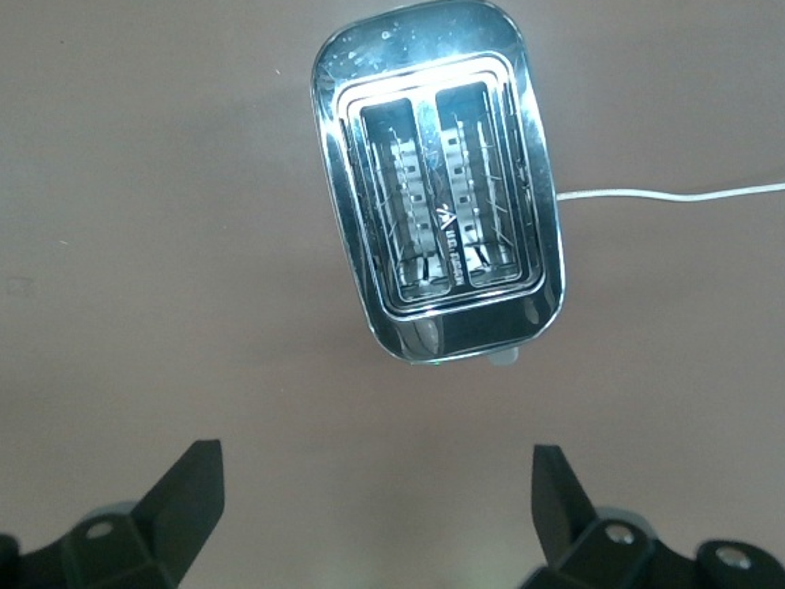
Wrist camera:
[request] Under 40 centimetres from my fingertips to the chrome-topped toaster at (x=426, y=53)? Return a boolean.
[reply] true
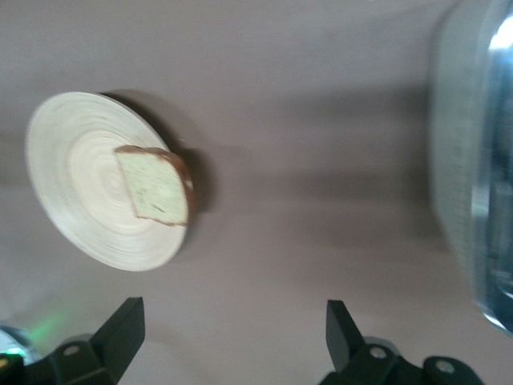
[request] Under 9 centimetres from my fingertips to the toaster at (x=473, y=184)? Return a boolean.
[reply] false
